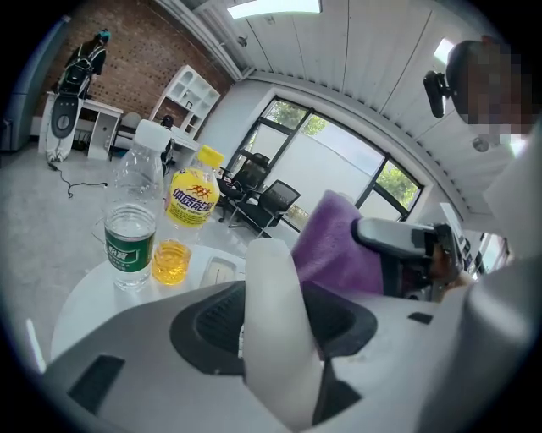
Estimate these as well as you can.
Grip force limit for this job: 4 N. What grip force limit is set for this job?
4 N
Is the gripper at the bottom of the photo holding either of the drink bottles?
No, both bottles are standing on the table, away from the gripper.
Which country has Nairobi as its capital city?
Nairobi is the capital city of Kenya.
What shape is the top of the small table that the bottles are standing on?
The tabletop has a rounded shape.
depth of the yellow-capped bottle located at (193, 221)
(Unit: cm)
15cm
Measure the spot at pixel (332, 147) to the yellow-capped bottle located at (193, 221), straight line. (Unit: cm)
266cm
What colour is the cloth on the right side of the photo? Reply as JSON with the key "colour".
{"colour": "purple"}
